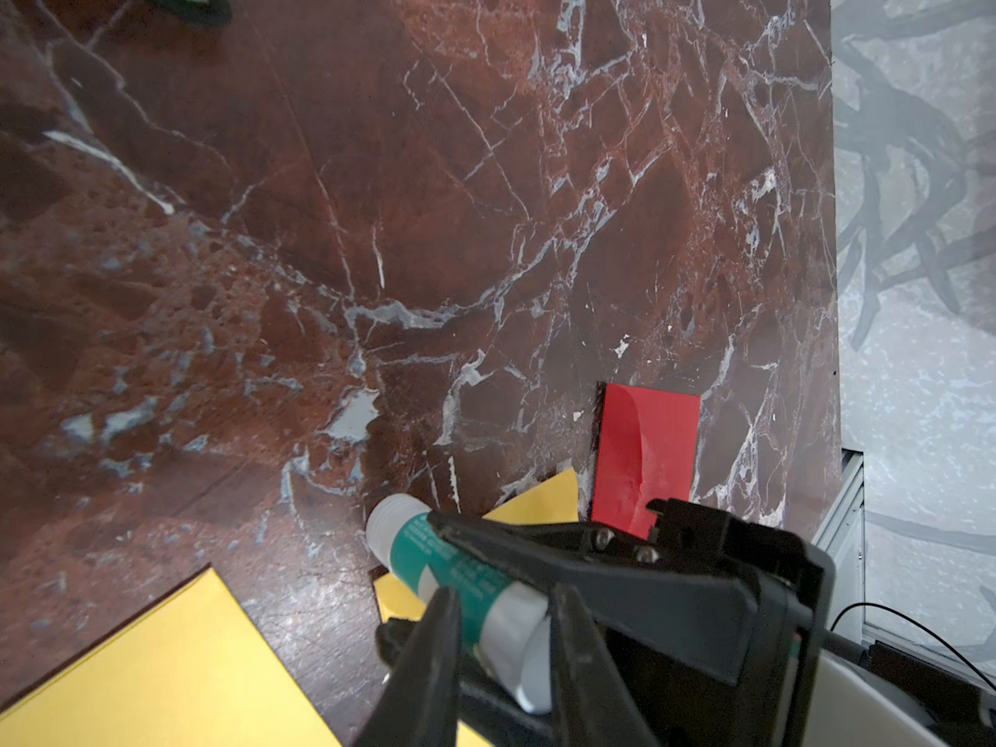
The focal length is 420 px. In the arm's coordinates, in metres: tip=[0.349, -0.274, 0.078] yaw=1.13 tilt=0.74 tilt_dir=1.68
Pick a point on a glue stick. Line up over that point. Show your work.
Glue stick: pixel (426, 558)
Spot straight below the gripper: (480, 587)
Gap right in the image: about 0.000 m
Gap up in the image: about -0.004 m
Image right, in the arm's axes = (cos(yaw), sin(yaw)) = (cos(1.13), sin(1.13)) = (0.427, 0.904)
Image up, in the arm's axes = (-sin(yaw), cos(yaw)) = (-0.904, 0.427)
Move = gap right * image right + gap up * image up = 0.000 * (0.427, 0.904) + (-0.004) * (-0.904, 0.427) = (0.004, -0.002) m
New position = tip + move = (0.349, -0.274) + (0.004, -0.002) = (0.353, -0.276) m
Distance to move = sqrt(0.004^2 + (-0.002)^2) = 0.004 m
Lined up already (within 0.02 m)? 0.004 < 0.02, so yes
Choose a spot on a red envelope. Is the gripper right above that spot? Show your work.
Red envelope: pixel (647, 445)
Spot straight below the gripper: (480, 587)
Gap right in the image: about 0.174 m
Gap up in the image: about -0.012 m (measured in the arm's xy plane; from this camera angle, the point appears above the landing spot)
Image right, in the arm's axes = (cos(yaw), sin(yaw)) = (cos(1.13), sin(1.13)) = (0.427, 0.904)
Image up, in the arm's axes = (-sin(yaw), cos(yaw)) = (-0.904, 0.427)
Move = gap right * image right + gap up * image up = 0.174 * (0.427, 0.904) + (-0.012) * (-0.904, 0.427) = (0.085, 0.152) m
New position = tip + move = (0.349, -0.274) + (0.085, 0.152) = (0.434, -0.122) m
Distance to move = sqrt(0.085^2 + 0.152^2) = 0.174 m
Lined up (within 0.02 m)? 0.174 >= 0.02, so no
